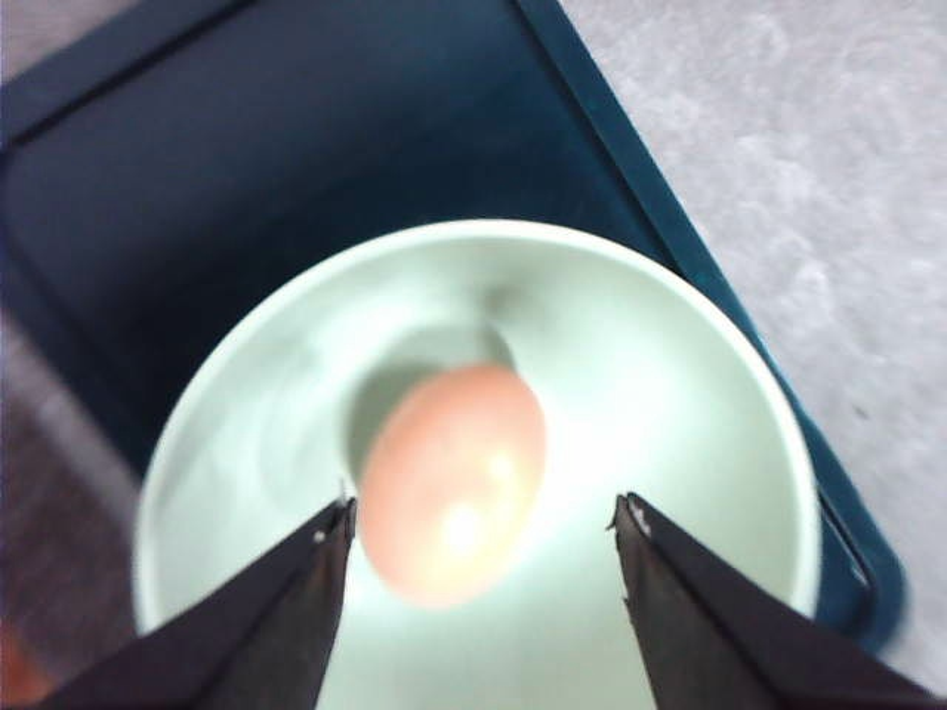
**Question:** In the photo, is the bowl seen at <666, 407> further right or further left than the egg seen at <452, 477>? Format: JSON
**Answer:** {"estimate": "right"}

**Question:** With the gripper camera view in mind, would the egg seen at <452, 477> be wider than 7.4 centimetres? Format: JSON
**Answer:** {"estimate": false}

